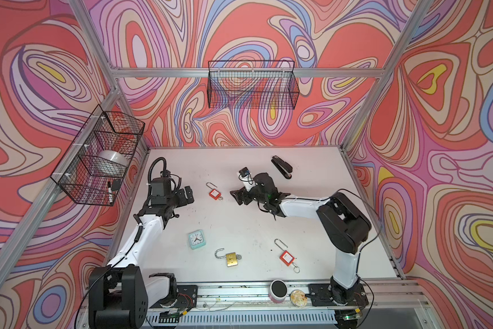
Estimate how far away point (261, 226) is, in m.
0.92
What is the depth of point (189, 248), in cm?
85.3
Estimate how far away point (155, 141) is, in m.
1.24
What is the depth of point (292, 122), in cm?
116.6
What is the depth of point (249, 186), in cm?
84.7
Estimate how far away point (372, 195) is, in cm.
103.9
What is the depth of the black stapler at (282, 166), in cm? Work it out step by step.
True size ≈ 14.8 cm
Edges: (272, 156), (291, 175)
Size in pixels = sqrt((291 - 272)^2 + (175 - 156)^2) = 27 px
Focal length ≈ 210 px
Depth = focal length * true size / size in pixels = 210 * 14.8 / 27 = 115.1 cm
